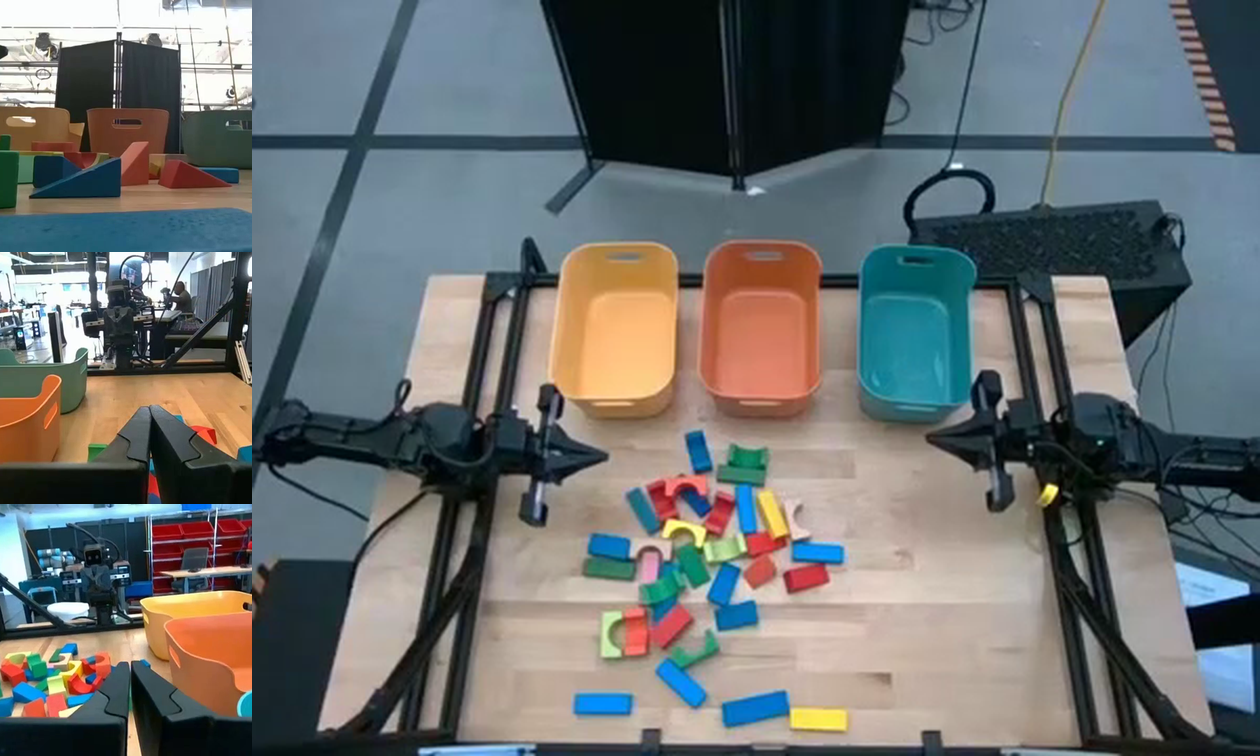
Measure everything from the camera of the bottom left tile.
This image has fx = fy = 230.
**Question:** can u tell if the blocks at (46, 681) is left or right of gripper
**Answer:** left

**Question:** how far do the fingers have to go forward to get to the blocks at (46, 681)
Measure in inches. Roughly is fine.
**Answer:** 12in

